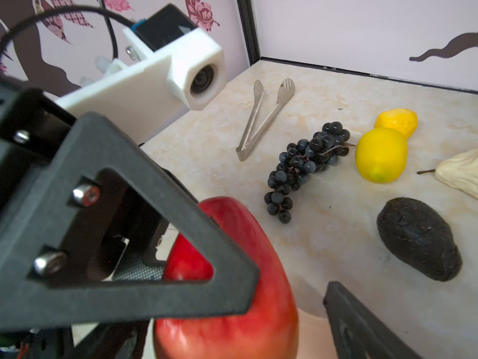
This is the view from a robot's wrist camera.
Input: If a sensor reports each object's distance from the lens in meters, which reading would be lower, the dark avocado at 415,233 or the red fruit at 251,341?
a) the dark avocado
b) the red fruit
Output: b) the red fruit
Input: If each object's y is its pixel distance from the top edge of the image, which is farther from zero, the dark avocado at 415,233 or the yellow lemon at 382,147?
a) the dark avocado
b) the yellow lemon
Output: a) the dark avocado
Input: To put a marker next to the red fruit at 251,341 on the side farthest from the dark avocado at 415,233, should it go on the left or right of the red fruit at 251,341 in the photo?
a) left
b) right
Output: a) left
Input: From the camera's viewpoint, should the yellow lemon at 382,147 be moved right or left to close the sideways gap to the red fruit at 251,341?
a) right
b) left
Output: b) left
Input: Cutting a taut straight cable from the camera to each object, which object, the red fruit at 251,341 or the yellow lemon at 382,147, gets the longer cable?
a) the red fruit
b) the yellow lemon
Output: b) the yellow lemon
